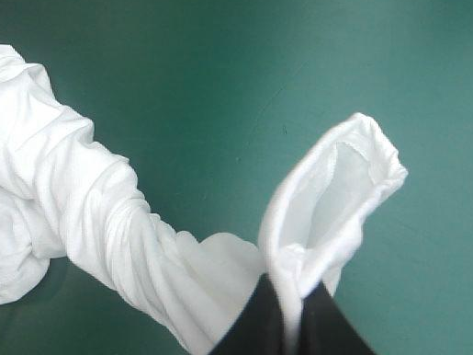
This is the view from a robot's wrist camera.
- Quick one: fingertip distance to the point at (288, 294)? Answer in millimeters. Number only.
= 20
